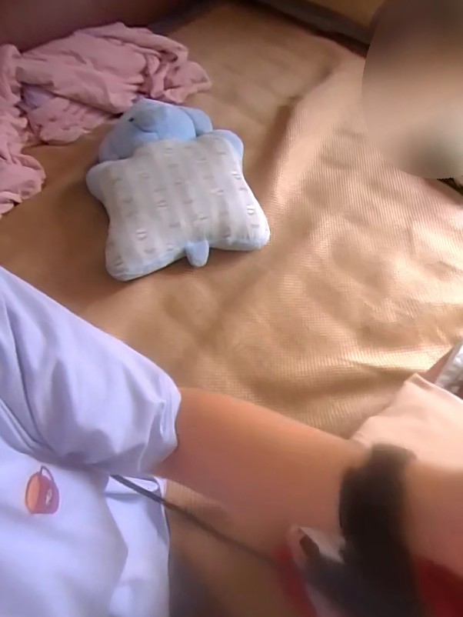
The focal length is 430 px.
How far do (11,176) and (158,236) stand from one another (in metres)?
0.428

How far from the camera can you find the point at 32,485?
0.241m

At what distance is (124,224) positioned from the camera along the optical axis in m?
0.925

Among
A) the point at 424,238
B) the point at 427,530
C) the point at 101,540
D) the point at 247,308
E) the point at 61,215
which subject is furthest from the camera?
the point at 61,215

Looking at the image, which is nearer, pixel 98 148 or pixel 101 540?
pixel 101 540

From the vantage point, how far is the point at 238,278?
96.3 centimetres

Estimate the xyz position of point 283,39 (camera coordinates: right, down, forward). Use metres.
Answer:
(0.153, -0.794, 1.284)

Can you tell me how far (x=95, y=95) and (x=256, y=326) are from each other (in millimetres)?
753

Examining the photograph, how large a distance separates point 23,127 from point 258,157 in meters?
0.627

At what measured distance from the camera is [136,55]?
1.164 m

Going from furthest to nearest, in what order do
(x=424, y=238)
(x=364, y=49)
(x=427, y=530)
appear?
(x=364, y=49), (x=424, y=238), (x=427, y=530)

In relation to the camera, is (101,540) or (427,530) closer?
(427,530)

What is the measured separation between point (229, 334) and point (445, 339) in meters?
0.429

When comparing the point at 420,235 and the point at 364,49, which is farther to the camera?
the point at 364,49

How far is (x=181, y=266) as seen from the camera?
991mm

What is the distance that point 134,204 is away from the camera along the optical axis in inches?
36.99

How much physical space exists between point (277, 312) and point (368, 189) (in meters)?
0.445

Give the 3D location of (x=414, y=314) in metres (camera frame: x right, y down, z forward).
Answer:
(0.378, 0.012, 0.896)

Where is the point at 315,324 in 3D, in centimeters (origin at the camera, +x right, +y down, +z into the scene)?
(17.8, 3.3, 91.9)

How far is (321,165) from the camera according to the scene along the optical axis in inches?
44.15

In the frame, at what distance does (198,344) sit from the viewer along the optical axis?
899 millimetres

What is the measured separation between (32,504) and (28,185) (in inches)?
38.86

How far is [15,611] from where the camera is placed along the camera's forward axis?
0.220 metres
